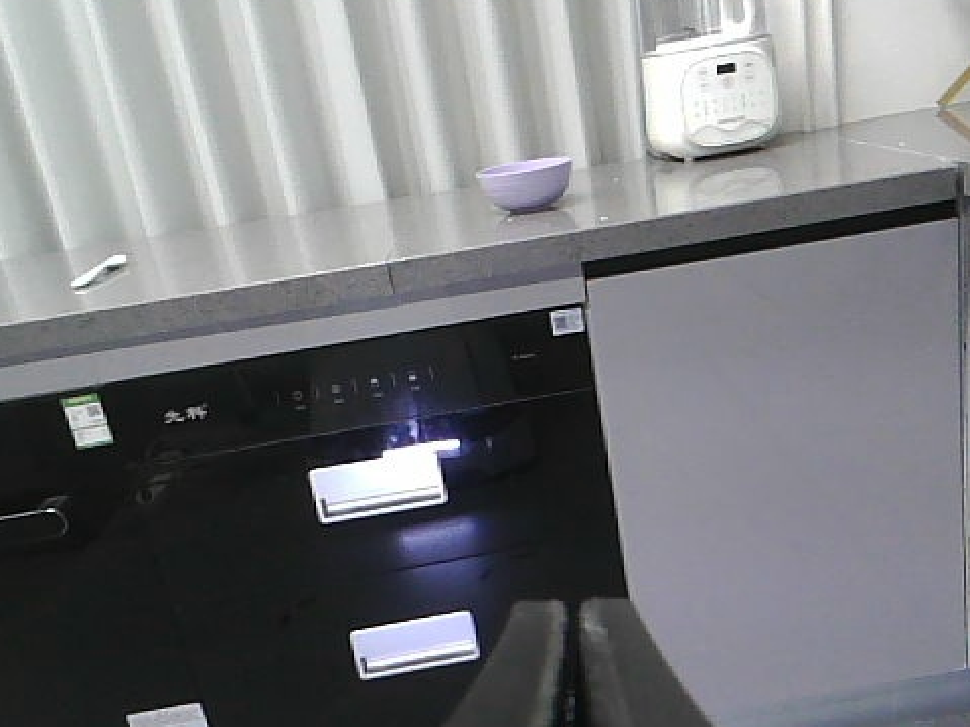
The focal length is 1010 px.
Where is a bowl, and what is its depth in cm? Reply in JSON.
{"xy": [525, 183], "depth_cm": 134.6}
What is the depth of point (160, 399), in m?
1.239
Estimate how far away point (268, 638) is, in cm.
137.0
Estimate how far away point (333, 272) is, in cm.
118.7
